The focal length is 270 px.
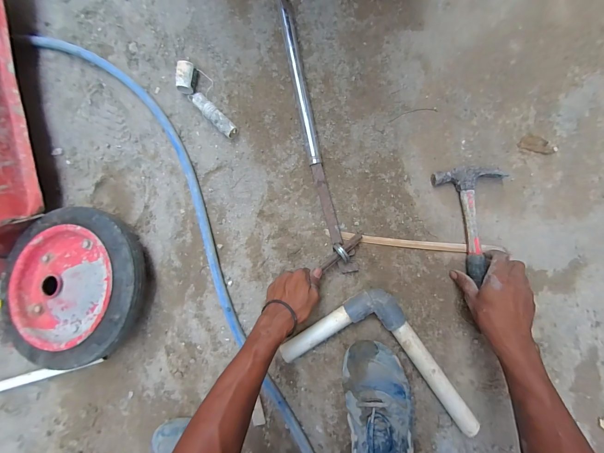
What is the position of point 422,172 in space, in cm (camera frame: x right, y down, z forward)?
(21.6, -9.7, 49.2)

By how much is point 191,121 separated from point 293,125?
0.209m

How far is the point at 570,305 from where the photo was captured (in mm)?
450

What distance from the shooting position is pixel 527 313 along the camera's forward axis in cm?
37.2

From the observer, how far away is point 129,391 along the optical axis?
55.1 cm

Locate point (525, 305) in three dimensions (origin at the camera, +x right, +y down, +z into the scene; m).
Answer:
(0.303, 0.107, 0.372)

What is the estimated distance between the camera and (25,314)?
0.517 m

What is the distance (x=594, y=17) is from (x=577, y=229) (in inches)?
14.12

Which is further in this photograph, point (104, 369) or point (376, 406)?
point (104, 369)

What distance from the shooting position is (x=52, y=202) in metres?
0.580

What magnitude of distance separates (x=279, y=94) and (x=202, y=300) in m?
0.430

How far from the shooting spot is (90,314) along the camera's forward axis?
510 mm

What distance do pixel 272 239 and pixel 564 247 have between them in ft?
1.632

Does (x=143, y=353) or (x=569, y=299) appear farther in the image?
(x=143, y=353)

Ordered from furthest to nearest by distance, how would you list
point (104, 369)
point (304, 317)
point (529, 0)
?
point (104, 369), point (529, 0), point (304, 317)

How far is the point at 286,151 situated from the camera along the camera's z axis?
0.529 m

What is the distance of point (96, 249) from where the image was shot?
52.4 cm

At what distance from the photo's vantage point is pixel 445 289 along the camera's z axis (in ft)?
1.572

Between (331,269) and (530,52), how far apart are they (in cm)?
51.1

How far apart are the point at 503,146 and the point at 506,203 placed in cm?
9.8

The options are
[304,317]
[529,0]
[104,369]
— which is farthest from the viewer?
[104,369]

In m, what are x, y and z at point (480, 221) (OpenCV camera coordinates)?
(0.312, -0.009, 0.478)

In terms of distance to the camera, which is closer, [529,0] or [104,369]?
[529,0]
